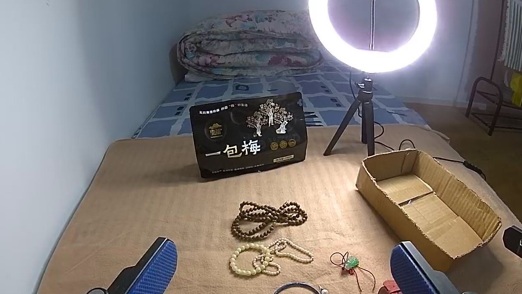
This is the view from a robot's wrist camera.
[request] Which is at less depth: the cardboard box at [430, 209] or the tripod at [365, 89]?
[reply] Closer: the cardboard box
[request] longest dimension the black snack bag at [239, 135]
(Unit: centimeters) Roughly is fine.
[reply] Probably 23 centimeters.
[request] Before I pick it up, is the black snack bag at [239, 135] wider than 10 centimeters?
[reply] yes
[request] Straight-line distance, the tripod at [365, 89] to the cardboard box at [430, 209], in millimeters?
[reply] Straight line: 278 millimeters.
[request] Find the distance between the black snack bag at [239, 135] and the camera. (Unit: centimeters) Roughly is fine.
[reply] 51 centimeters from the camera.
